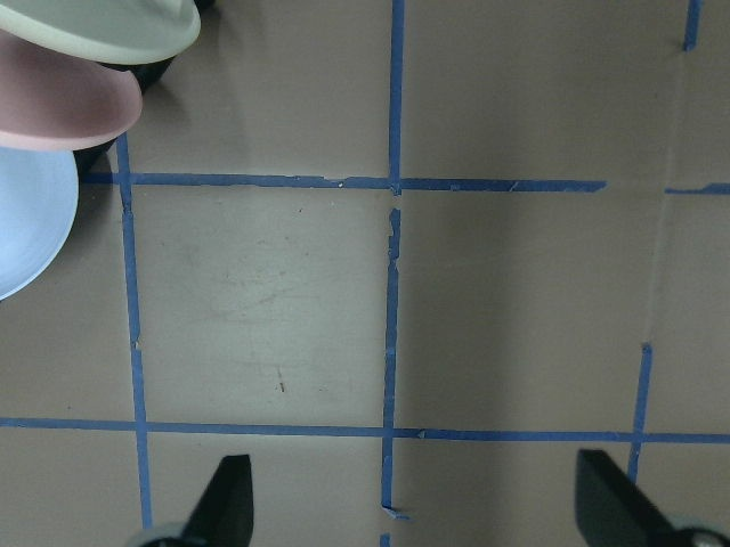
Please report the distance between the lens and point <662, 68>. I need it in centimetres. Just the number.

44

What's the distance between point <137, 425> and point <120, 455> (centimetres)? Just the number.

4

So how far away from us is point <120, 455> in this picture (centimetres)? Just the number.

53

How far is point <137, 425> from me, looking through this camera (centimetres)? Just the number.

53

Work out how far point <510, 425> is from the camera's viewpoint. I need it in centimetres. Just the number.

52

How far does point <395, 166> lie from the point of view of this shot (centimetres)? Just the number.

47

